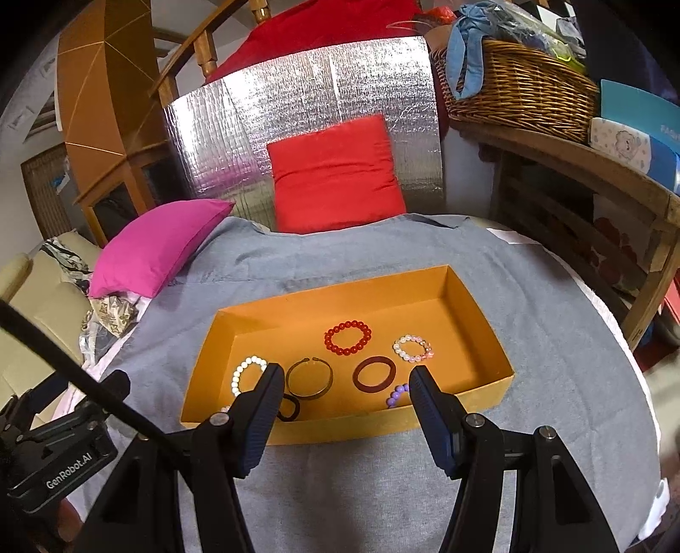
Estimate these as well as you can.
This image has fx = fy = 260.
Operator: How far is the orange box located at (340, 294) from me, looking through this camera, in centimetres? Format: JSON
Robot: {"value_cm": 37.6}
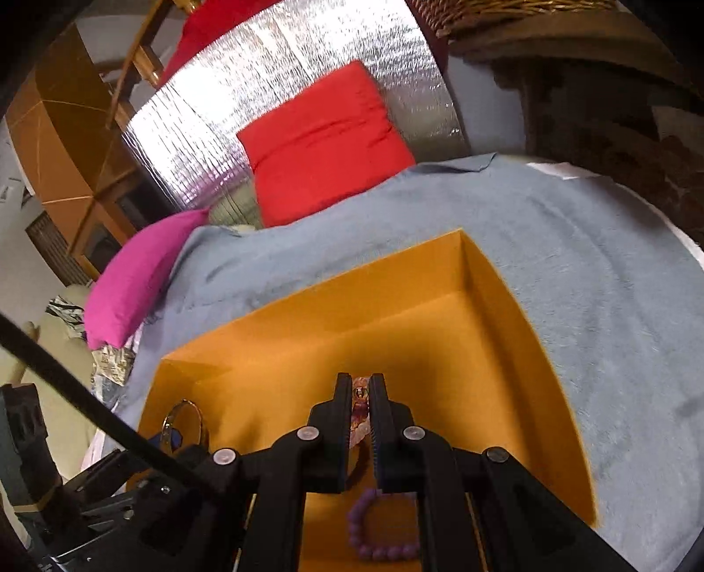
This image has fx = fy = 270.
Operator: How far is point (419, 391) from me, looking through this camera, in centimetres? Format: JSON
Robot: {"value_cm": 18.1}
